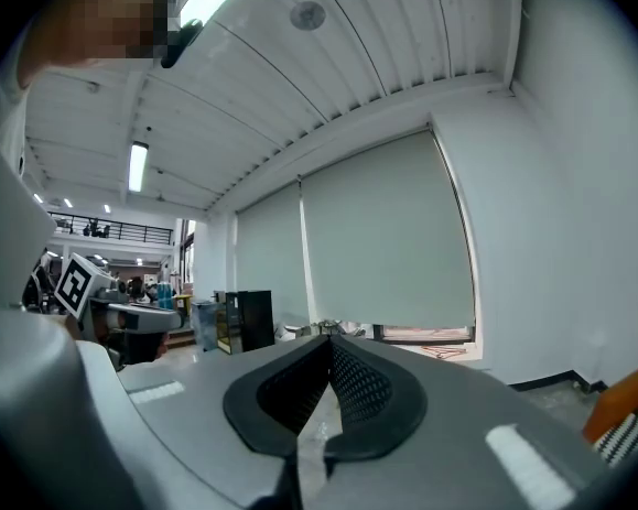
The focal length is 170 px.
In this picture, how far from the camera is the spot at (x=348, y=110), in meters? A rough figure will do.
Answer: 1.51 meters
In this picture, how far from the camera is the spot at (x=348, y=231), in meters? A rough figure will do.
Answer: 1.78 meters
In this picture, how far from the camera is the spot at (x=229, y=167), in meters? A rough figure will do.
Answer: 2.36 meters
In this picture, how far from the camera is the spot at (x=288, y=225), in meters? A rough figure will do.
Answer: 2.37 meters
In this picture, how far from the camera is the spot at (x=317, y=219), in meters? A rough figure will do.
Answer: 2.05 meters
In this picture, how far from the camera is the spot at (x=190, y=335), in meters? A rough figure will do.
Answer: 2.82 meters
